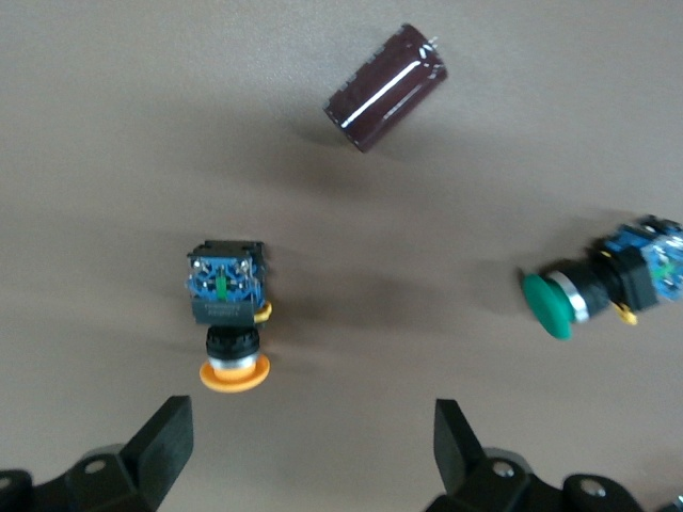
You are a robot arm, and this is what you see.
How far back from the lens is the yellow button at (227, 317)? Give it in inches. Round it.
About 8 in.
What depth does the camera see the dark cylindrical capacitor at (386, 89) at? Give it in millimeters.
About 178 mm.
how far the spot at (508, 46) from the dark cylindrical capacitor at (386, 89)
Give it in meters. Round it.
About 0.07 m.
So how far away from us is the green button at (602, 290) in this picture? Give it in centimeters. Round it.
About 21 cm.
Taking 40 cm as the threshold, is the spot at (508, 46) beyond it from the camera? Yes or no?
No.
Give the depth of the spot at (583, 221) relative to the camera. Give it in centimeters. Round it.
About 22 cm.
